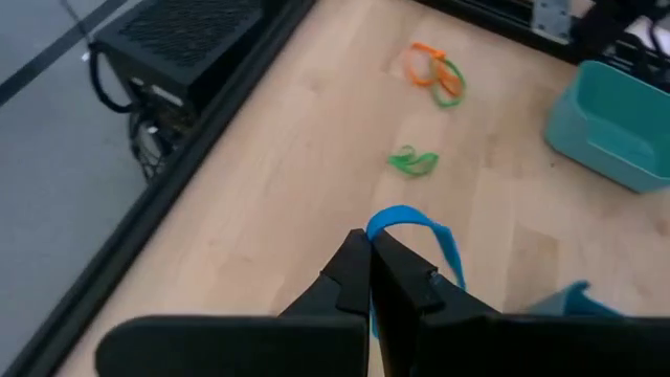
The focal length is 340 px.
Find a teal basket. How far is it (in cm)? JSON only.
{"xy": [608, 129], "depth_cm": 41.5}
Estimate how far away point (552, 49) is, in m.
0.463
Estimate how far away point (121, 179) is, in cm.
120.2
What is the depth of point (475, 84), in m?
0.419
